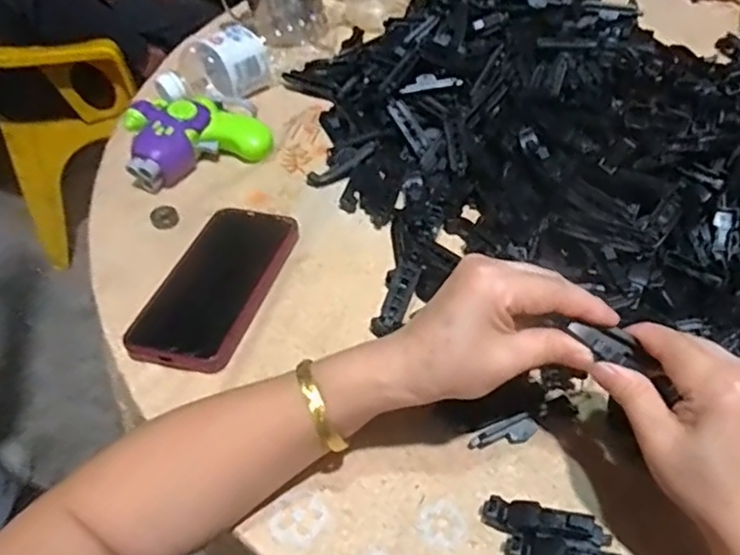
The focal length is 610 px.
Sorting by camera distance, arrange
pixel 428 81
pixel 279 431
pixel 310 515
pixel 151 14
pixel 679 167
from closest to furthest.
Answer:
pixel 279 431
pixel 310 515
pixel 679 167
pixel 428 81
pixel 151 14

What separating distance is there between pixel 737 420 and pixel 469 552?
0.569 feet

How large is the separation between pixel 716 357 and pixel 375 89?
1.414 ft

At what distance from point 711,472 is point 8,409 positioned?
4.319ft

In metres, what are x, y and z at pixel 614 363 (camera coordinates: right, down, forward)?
(0.134, 0.047, 0.316)

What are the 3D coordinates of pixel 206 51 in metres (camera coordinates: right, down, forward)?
(-0.162, -0.230, 0.658)

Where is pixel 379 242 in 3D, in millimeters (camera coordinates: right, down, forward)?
(11, -30, 533)

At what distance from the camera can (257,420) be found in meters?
0.338

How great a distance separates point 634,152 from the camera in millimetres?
470

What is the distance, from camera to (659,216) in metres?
0.440

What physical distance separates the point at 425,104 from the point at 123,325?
1.108ft

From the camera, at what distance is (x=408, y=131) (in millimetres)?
588

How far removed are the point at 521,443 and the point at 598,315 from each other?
126mm

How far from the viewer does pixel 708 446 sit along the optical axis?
0.859 ft

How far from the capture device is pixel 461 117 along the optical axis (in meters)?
0.579

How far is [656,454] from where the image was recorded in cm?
27.7

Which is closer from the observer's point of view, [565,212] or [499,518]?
[499,518]

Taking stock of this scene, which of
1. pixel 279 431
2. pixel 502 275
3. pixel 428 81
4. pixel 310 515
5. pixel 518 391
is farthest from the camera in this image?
pixel 428 81

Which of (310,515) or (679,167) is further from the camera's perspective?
(679,167)

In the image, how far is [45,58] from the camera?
1208mm

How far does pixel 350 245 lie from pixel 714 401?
0.332m

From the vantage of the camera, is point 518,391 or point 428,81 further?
point 428,81

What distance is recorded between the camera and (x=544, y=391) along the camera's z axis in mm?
419
